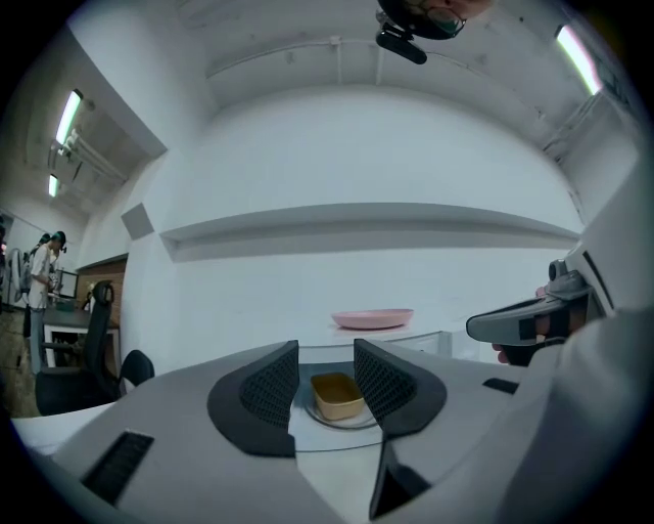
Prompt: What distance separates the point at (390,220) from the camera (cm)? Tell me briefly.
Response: Maybe 77.2 cm.

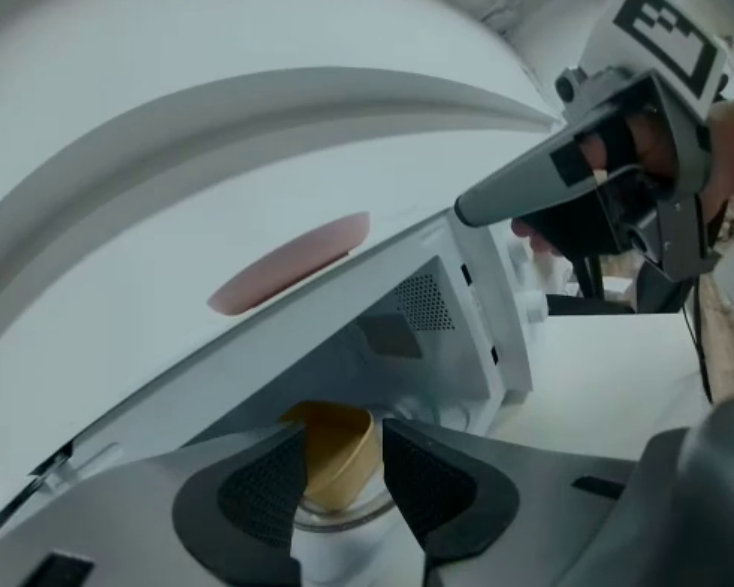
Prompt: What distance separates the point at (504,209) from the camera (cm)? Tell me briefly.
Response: Maybe 11.0 cm.

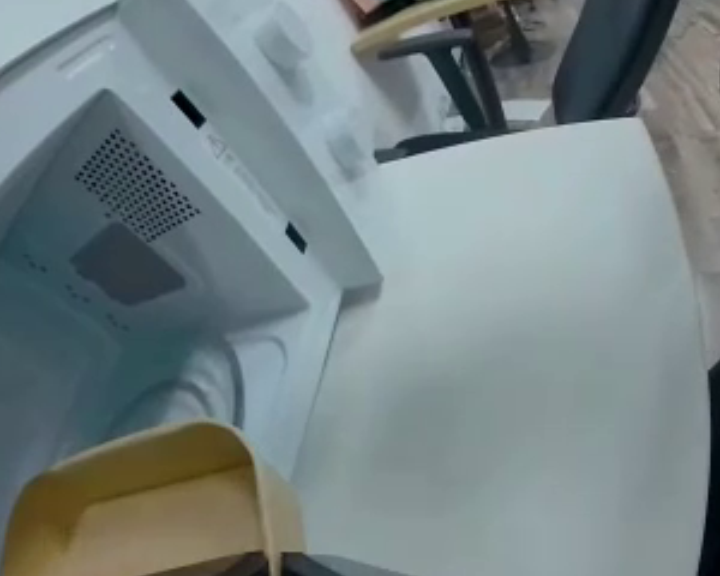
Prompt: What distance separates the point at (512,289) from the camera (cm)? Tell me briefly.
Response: Maybe 24.6 cm.

